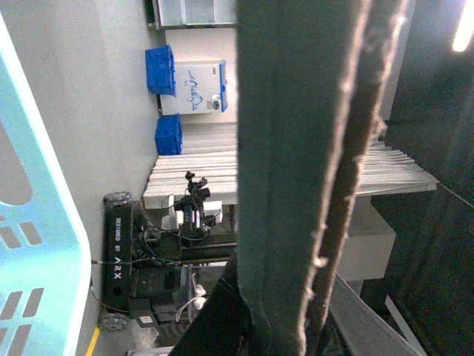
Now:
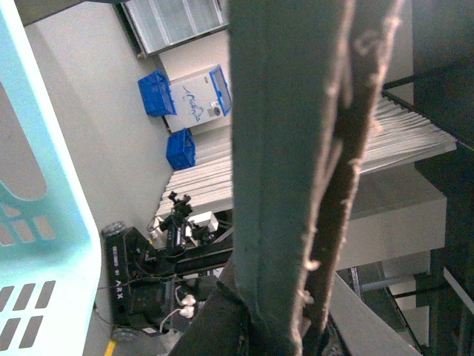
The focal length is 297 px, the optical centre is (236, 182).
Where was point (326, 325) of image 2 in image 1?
on the gripper
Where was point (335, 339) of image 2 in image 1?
on the gripper
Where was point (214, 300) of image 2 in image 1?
on the gripper
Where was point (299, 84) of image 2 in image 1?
on the gripper
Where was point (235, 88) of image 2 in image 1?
on the gripper
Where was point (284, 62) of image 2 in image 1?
on the gripper
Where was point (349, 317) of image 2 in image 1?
on the gripper
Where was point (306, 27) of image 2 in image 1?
on the gripper
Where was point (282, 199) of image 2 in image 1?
on the gripper
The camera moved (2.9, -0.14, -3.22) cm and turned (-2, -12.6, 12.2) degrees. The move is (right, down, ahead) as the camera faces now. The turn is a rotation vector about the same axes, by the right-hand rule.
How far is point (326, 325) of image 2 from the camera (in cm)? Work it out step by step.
Match in image 1: it moves with the camera, so can't triangulate
Depth by eye: about 7.0 cm
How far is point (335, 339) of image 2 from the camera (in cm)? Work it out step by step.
Match in image 1: it moves with the camera, so can't triangulate
Depth by eye: about 6.8 cm
